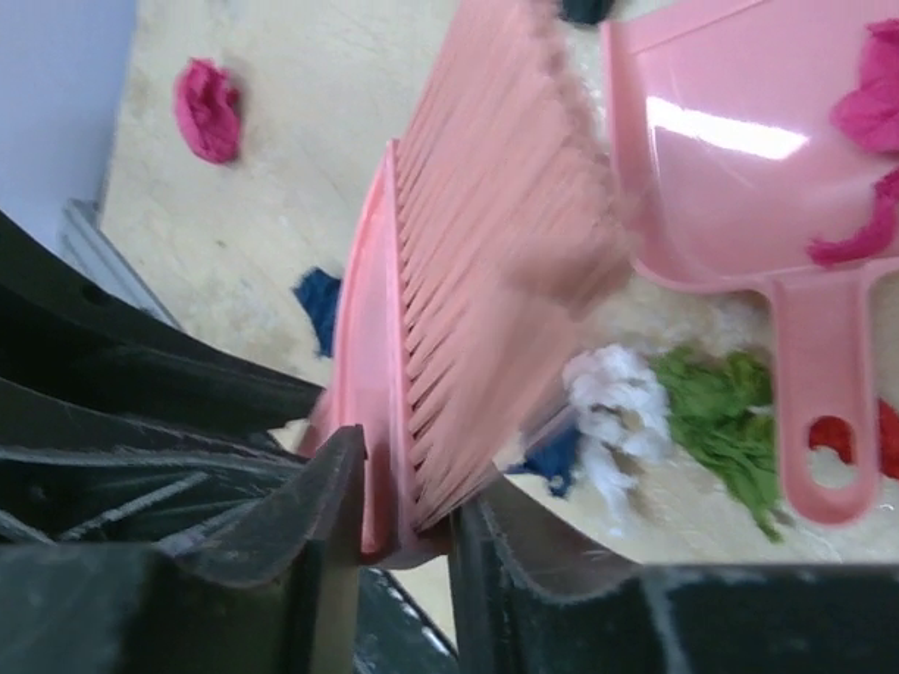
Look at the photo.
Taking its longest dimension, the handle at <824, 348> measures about 8.2 cm.
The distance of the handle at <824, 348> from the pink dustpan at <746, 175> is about 7.9 cm.
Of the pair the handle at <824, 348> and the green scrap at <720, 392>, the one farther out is the green scrap.
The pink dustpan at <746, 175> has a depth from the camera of 24.5 cm.
